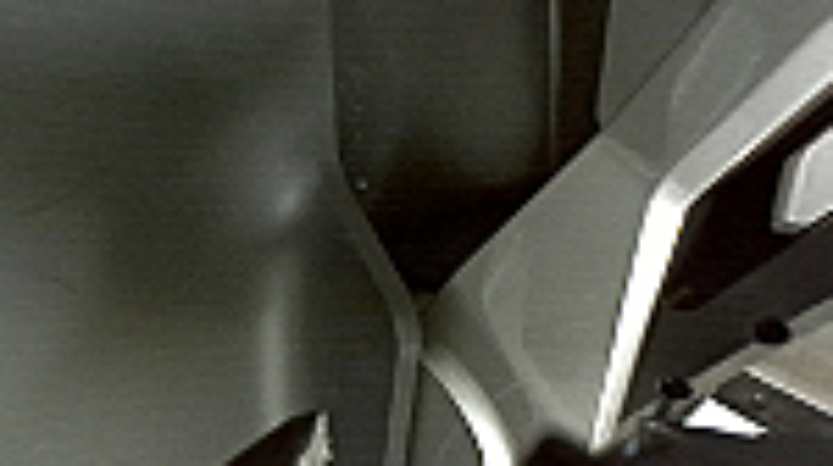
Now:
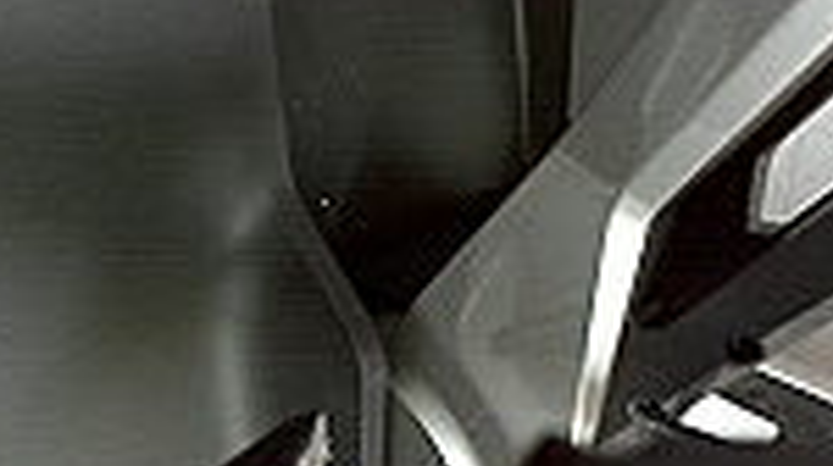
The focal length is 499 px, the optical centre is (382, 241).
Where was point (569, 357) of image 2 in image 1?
[601, 336]
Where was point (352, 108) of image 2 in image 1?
[392, 95]
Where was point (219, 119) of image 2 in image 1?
[277, 94]
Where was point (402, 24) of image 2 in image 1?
[444, 18]
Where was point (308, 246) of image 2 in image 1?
[351, 221]
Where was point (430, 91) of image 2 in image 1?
[466, 84]
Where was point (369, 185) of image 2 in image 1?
[403, 171]
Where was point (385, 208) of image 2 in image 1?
[417, 194]
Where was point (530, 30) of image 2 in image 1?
[564, 31]
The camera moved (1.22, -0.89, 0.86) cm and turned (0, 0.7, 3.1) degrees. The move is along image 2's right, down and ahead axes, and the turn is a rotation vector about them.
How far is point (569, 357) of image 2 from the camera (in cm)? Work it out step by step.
In image 1: (601, 336)
Lens distortion: small
With the camera's turn undone = (601, 336) rotated by (0, -0.7, -3.1) degrees = (599, 324)
Shift in y = 324 - 357 = -33 px
Pixels from centre = 324 - 241 = 83 px
Depth = (focal length * move down - pixels from centre * move ahead) / shift = (499 * (-0.89) - 83 * 0.86) / (-33) = (-444.11 - 71.38) / (-33) = -515.49 / (-33) = 15.6 cm
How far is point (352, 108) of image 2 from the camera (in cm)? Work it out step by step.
In image 1: (392, 95)
Lens distortion: small
With the camera's turn undone = (392, 95) rotated by (0, -0.7, -3.1) degrees = (378, 95)
Shift in x = 378 - 352 = 26 px
Pixels from centre = 378 - 382 = -4 px
Depth = (focal length * move right - pixels from centre * move ahead) / shift = (499 * 1.22 - (-4) * 0.86) / 26 = (608.78 - (-3.44)) / 26 = 612.22 / 26 = 23.5 cm
